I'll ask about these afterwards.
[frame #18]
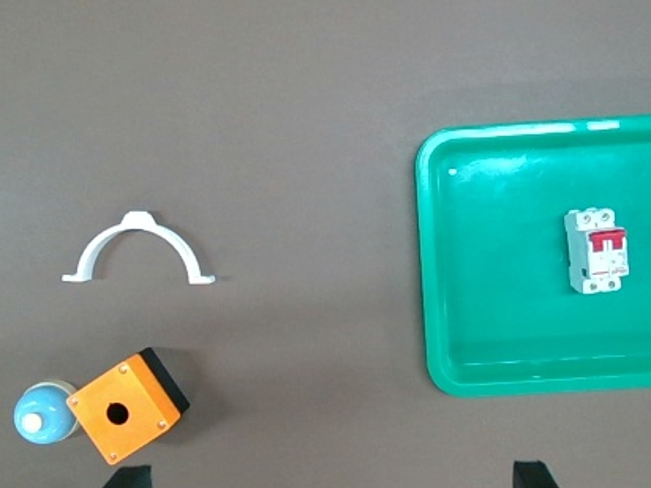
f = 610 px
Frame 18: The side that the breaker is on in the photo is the right.
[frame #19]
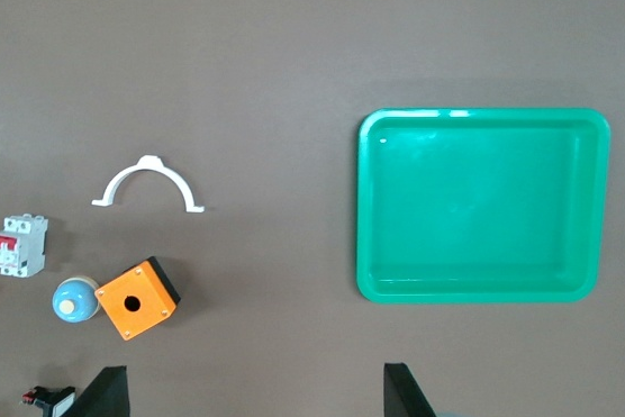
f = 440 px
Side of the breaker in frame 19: left.
